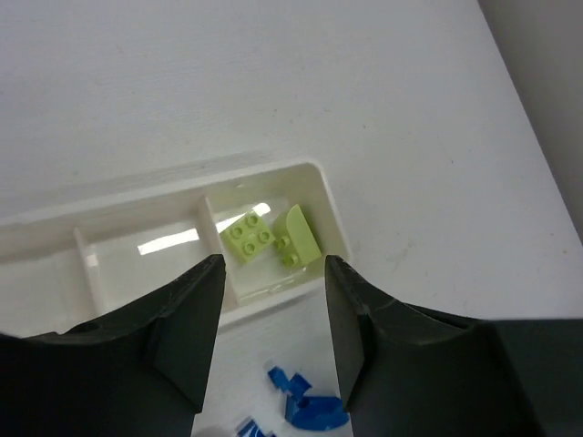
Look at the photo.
Moving straight along its axis, the tool tip reaches the level of the yellow-green block at (296, 245) after 9 cm.
